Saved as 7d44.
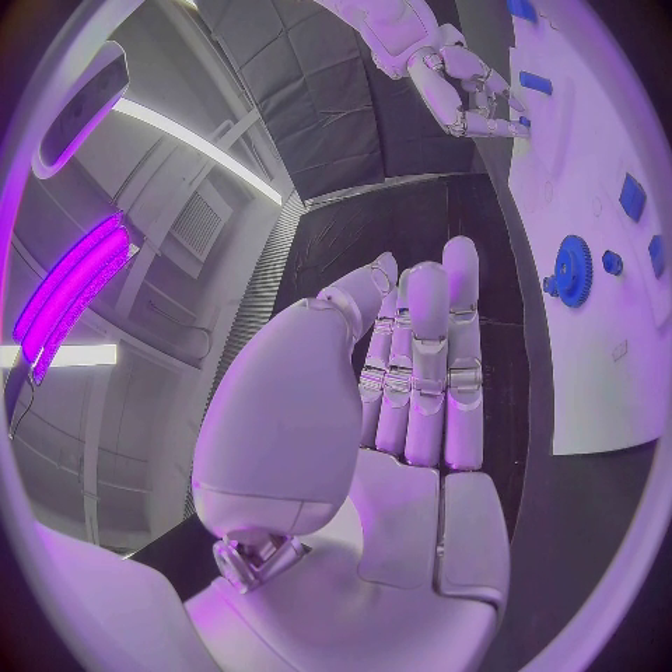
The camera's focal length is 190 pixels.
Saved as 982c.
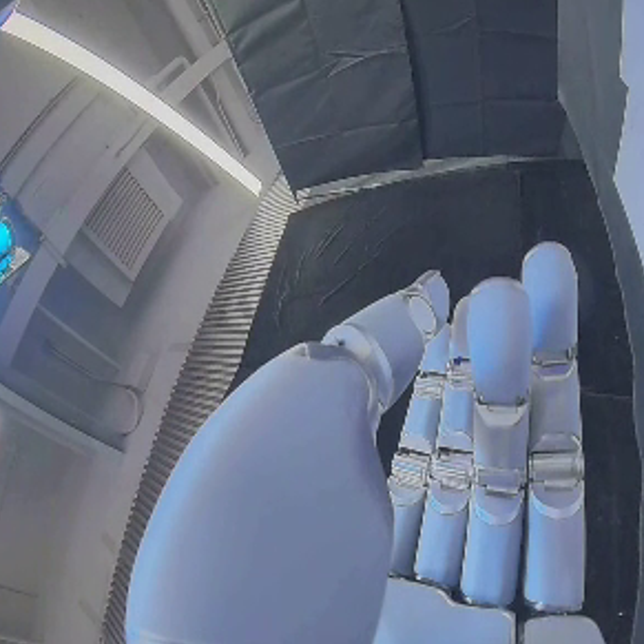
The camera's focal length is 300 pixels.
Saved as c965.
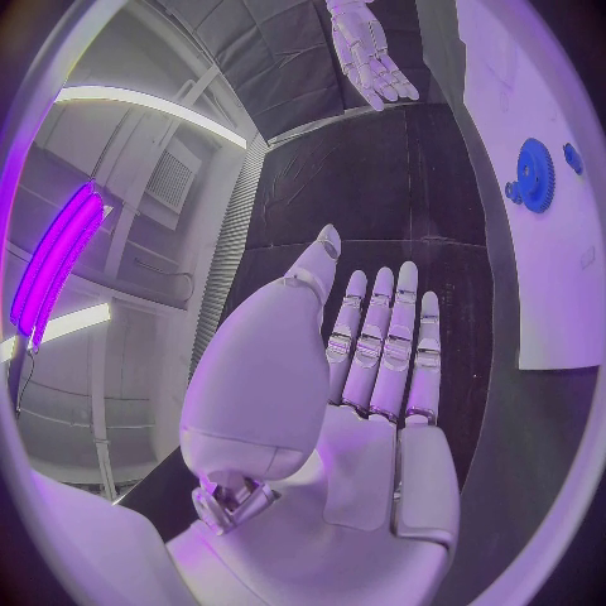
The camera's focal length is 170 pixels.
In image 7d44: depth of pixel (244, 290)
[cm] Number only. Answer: 148.2
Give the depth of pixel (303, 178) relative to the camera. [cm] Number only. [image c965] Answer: 94.5
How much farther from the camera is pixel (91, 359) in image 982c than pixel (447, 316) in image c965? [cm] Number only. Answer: 94.3
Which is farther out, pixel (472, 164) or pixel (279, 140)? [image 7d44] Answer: pixel (279, 140)
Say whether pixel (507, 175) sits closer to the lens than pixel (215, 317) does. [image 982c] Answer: Yep
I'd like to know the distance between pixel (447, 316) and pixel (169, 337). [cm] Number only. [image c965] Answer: 202.6
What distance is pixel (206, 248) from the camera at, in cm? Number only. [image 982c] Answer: 186.4
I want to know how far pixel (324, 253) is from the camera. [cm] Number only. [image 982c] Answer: 124.1
